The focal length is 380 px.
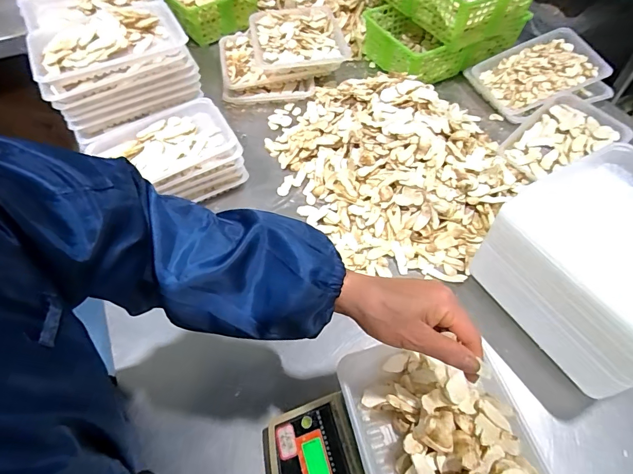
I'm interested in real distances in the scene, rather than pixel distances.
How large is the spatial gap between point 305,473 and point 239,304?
0.230 metres

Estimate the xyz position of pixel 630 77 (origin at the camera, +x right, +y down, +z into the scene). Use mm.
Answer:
(1216, -618, 1482)

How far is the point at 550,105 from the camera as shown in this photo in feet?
2.485

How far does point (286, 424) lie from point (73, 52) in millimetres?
651

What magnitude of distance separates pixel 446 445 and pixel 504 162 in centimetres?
53.0

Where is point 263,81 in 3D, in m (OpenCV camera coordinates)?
(-0.118, -0.343, 0.844)

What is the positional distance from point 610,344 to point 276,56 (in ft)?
2.585

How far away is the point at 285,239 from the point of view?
12.14 inches

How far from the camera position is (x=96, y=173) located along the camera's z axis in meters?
0.285

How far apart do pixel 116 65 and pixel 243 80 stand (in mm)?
304

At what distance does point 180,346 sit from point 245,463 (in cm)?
18.4

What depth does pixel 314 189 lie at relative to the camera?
71.6cm

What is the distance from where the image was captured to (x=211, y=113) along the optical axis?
704 millimetres

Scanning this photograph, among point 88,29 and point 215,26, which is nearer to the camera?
point 88,29

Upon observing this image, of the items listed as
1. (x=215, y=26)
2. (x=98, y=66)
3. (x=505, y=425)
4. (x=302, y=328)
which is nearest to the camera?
(x=302, y=328)

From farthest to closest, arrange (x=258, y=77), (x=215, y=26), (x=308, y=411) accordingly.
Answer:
(x=215, y=26) > (x=258, y=77) > (x=308, y=411)

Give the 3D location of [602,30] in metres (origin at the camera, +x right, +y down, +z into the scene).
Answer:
(1.147, -0.827, 1.530)

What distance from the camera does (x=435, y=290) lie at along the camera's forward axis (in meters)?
0.315

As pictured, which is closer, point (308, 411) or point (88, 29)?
point (308, 411)

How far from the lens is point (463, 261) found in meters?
0.616

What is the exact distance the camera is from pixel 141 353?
1.801 feet

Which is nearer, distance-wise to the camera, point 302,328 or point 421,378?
point 302,328

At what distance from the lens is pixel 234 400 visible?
0.512 metres
